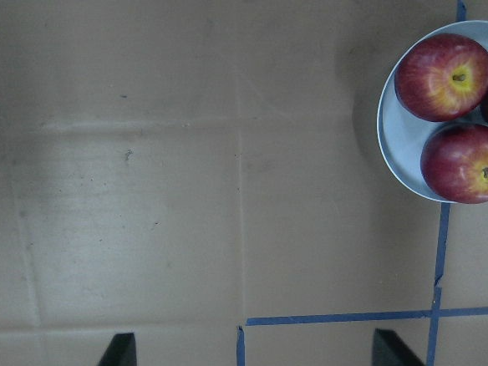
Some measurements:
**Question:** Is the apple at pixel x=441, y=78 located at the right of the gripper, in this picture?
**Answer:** Yes

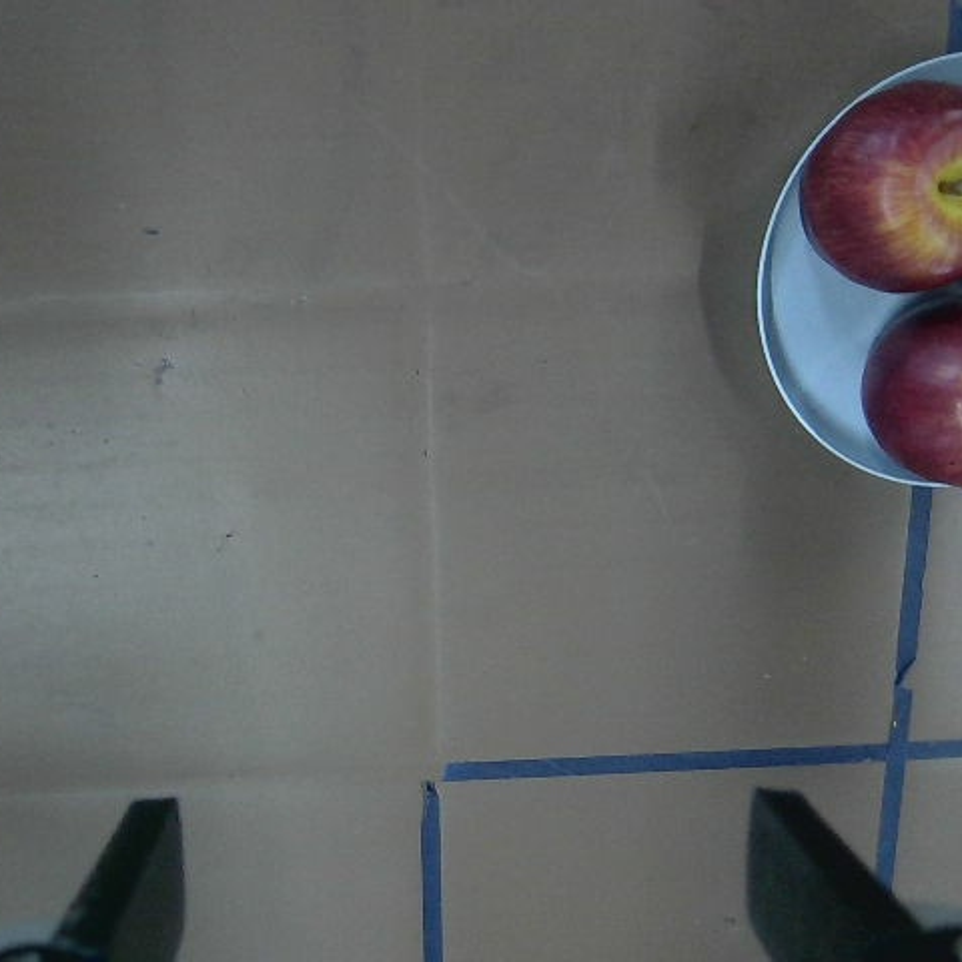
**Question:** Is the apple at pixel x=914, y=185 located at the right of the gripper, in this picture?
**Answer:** Yes

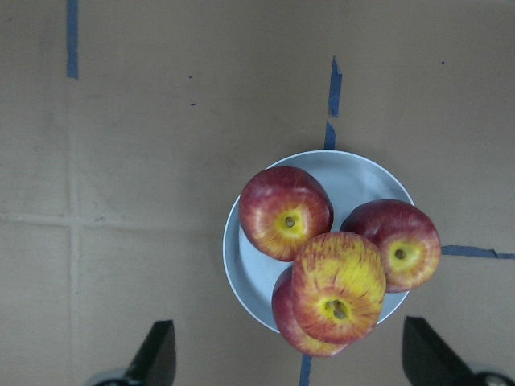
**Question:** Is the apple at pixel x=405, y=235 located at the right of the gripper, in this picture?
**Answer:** Yes

